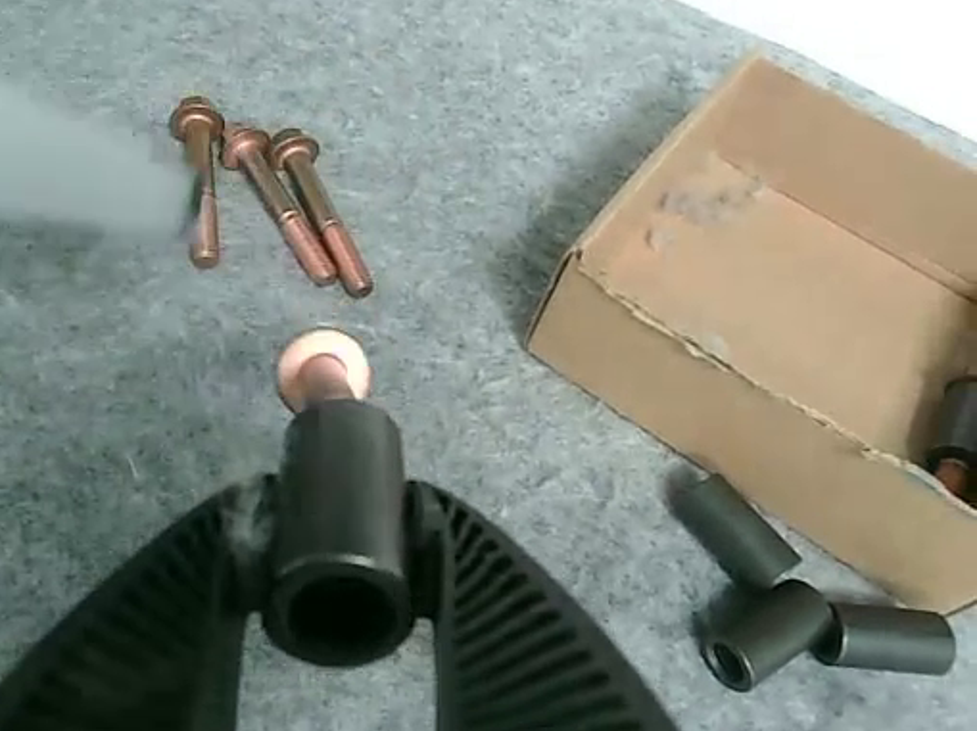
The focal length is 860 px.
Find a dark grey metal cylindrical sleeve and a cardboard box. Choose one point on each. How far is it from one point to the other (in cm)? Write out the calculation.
Dark grey metal cylindrical sleeve: at (782, 624), depth ≈ 23.9 cm
Cardboard box: at (766, 302), depth ≈ 33.4 cm
Offset in the image plane ≈ 10.0 cm
Depth offset = 33.4 - 23.9 = 9.5 cm
Straight-line distance = √(offset in the image plane² + depth offset²) = √(10.0² + 9.5²) = 13.8 cm
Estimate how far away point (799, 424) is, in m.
0.246
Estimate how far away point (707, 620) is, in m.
0.252
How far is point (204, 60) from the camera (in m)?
0.374
